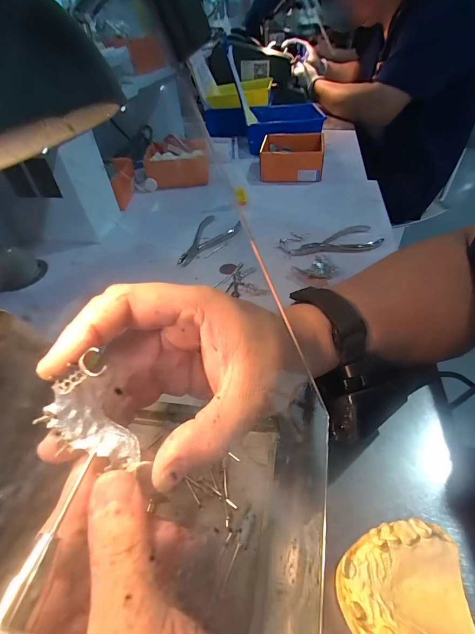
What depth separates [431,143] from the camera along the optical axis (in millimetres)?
1028

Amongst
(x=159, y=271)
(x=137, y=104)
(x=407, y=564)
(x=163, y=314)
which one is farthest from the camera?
(x=137, y=104)

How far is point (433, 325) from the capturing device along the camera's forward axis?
10.15 inches

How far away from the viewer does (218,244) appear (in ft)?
1.498

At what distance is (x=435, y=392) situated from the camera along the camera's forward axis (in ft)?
0.915

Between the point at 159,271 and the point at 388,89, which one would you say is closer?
the point at 159,271

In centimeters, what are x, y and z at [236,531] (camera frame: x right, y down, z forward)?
(-0.1, 12.7, 19.0)

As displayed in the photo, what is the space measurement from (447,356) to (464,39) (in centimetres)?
97.5

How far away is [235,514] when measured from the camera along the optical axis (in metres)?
0.196

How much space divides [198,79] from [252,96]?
0.176 meters

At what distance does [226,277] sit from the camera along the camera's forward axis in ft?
1.322

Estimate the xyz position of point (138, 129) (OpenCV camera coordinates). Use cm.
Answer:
(-22.2, -42.0, 71.1)

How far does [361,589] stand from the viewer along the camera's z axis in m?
0.165

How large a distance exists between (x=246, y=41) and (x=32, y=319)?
1043mm

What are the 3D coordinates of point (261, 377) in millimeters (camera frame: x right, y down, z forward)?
(12, 30, 157)

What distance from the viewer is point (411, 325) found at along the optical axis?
24.2cm

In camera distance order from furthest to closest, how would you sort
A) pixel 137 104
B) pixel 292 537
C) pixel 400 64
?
pixel 400 64, pixel 137 104, pixel 292 537

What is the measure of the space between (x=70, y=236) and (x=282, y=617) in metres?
0.571

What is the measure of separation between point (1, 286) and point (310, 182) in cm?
53.4

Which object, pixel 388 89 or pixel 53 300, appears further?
pixel 388 89

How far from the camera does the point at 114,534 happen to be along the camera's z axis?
11.7 cm

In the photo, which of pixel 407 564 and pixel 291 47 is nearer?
pixel 407 564

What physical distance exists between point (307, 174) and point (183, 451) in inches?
23.51
